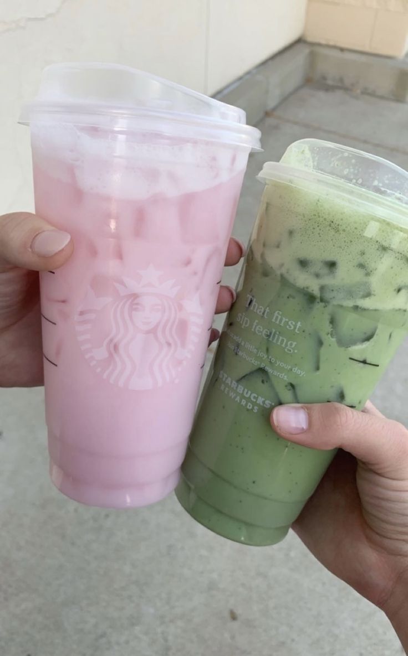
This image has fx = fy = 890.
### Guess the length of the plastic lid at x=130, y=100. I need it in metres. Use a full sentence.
In real life, the plastic lid at x=130, y=100 is about 0.093m long.

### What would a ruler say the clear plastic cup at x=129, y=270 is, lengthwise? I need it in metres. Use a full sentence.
Taking its longest dimension, the clear plastic cup at x=129, y=270 measures about 0.179m.

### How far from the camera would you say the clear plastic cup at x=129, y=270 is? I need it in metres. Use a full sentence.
Looking through the camera, the clear plastic cup at x=129, y=270 is about 0.358m away.

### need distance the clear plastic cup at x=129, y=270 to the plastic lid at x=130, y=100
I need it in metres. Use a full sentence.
As the crow flies, the clear plastic cup at x=129, y=270 to the plastic lid at x=130, y=100 is 0.077m.

